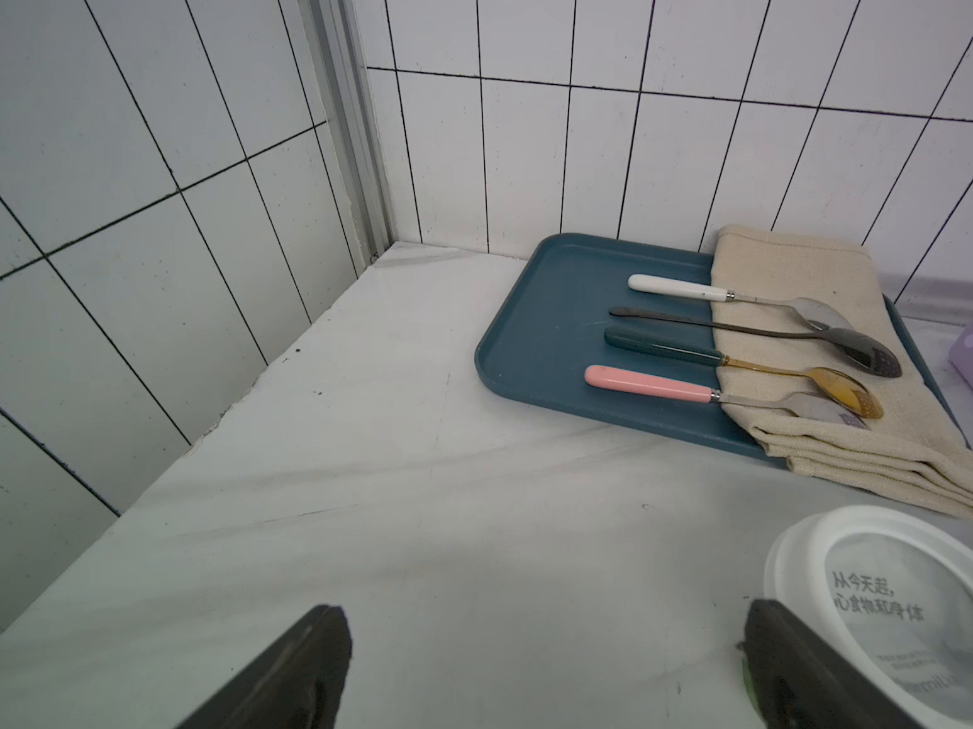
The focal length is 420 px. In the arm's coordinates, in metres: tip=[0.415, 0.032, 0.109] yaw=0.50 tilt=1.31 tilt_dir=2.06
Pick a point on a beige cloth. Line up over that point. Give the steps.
Beige cloth: pixel (909, 459)
Spot straight below the gripper: (518, 724)
Offset right in the image ≈ 0.189 m
Offset up in the image ≈ 0.094 m
Image right, in the arm's axes = (cos(yaw), sin(yaw)) = (cos(0.50), sin(0.50)) = (0.878, 0.479)
Image up, in the arm's axes = (-sin(yaw), cos(yaw)) = (-0.479, 0.878)
Move = offset right × image right + offset up × image up = 0.189 × (0.878, 0.479) + 0.094 × (-0.479, 0.878) = (0.121, 0.173) m
Goal = tip + move = (0.415, 0.032) + (0.121, 0.173) = (0.536, 0.205) m
Length of the move = √(0.121² + 0.173²) = 0.211 m
Already lined up (within 0.02 m)? 0.211 ≥ 0.02, so no
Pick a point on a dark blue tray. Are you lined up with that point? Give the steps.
Dark blue tray: pixel (540, 344)
Spot straight below the gripper: (518, 724)
Offset right in the image ≈ 0.011 m
Offset up in the image ≈ 0.214 m
Image right, in the arm's axes = (cos(yaw), sin(yaw)) = (cos(0.50), sin(0.50)) = (0.878, 0.479)
Image up, in the arm's axes = (-sin(yaw), cos(yaw)) = (-0.479, 0.878)
Move = offset right × image right + offset up × image up = 0.011 × (0.878, 0.479) + 0.214 × (-0.479, 0.878) = (-0.093, 0.193) m
Goal = tip + move = (0.415, 0.032) + (-0.093, 0.193) = (0.322, 0.225) m
Length of the move = √((-0.093)² + 0.193²) = 0.214 m
Lined up (within 0.02 m)? 0.214 ≥ 0.02, so no
